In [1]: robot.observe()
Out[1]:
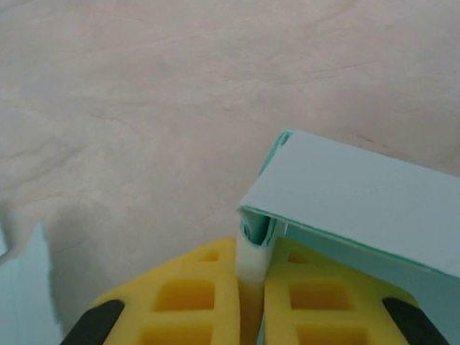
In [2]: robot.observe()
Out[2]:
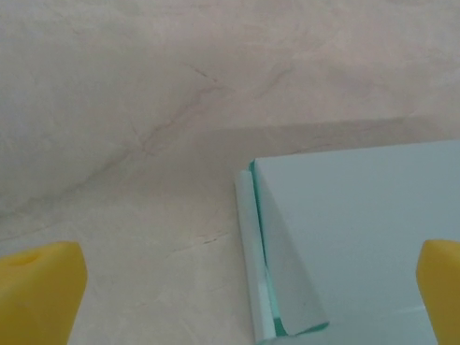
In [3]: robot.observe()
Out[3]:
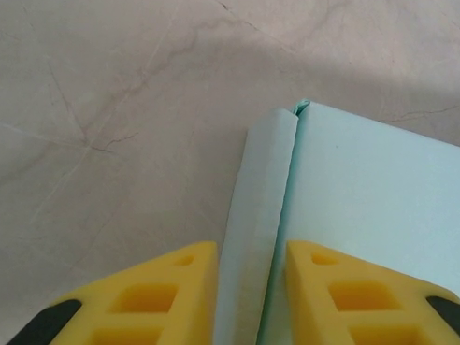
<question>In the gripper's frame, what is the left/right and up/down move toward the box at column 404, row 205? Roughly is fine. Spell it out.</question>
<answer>right by four centimetres and up by zero centimetres</answer>
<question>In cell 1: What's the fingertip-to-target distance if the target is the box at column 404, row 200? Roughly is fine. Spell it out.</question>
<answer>four centimetres</answer>
